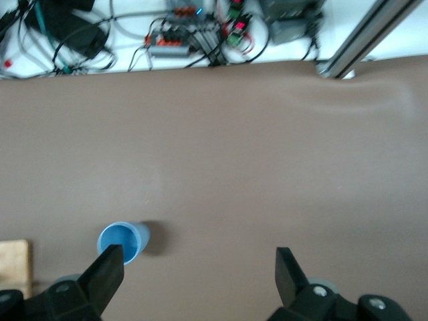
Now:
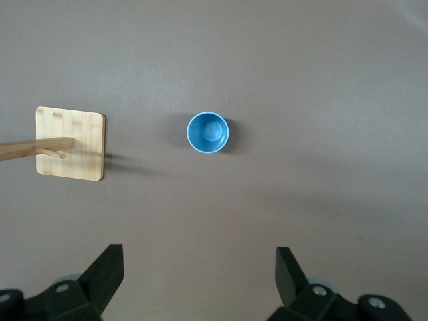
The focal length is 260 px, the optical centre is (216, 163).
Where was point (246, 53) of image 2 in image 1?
[158, 155]
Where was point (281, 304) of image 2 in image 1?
on the gripper
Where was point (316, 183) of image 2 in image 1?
[255, 268]
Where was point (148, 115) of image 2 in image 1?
[74, 231]
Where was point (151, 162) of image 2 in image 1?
hidden
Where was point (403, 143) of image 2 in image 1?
[328, 208]
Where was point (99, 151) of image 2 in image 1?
[24, 280]
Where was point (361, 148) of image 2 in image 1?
[289, 221]
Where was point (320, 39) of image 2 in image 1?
[221, 131]
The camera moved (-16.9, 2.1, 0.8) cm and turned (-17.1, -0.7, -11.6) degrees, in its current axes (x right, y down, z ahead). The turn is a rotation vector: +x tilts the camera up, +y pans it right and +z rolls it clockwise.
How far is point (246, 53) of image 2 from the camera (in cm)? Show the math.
In image 1: (158, 155)
Lens distortion: small
With the camera's turn undone = (158, 155) rotated by (17.1, 0.7, 11.6) degrees = (169, 63)
Shift in x = 169 − 246 = -77 px
Pixels from centre = 169 − 216 = -47 px
Depth = (focal length × move right − pixels from centre × move ahead) ÷ shift = (260 × (-16.9) − (-47) × 0.8) ÷ (-77) = (-4394 − (-37.6)) ÷ (-77) = -4356.4 ÷ (-77) = 56.6 cm
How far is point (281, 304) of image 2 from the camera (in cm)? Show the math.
In image 1: it moves with the camera, so can't triangulate
Estimated depth ≈ 65.1 cm
